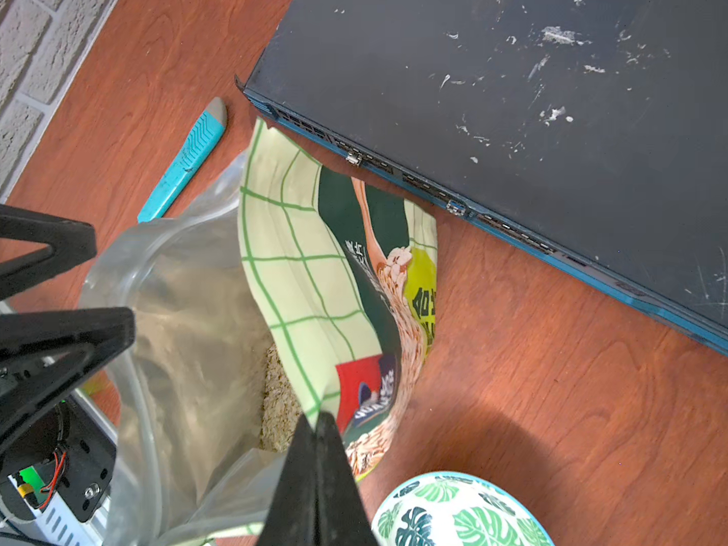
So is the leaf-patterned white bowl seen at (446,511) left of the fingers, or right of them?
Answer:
Right
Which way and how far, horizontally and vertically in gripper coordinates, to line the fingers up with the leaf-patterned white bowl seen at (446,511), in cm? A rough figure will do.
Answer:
10 cm to the right, 20 cm down
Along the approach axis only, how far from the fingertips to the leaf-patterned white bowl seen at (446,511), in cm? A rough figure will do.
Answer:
Around 9 cm
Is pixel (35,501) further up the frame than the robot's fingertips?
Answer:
No
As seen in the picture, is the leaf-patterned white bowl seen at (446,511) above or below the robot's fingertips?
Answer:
Below
